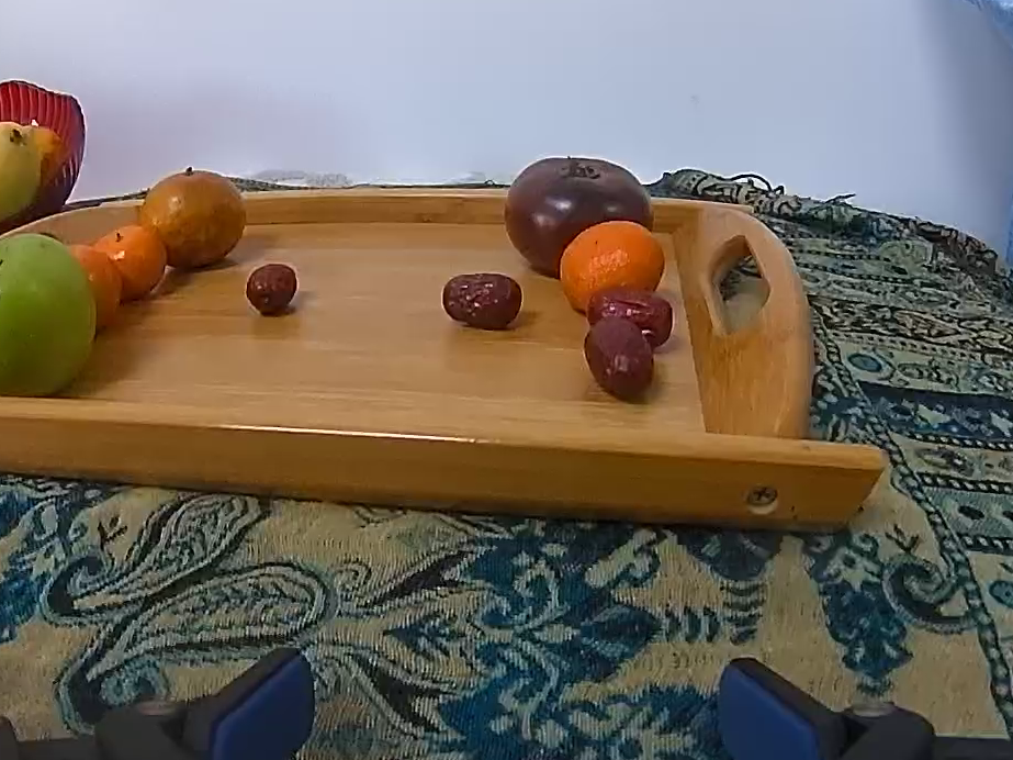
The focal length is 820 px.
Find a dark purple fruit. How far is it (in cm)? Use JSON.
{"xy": [578, 212], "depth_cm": 32.7}
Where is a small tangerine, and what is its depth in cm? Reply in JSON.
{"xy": [614, 261], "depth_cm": 29.6}
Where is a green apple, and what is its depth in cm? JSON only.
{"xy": [21, 313], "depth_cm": 23.4}
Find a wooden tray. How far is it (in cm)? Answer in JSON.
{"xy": [353, 454], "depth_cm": 21.0}
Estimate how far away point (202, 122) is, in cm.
64.4
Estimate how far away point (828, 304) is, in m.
0.354
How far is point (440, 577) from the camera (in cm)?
19.9
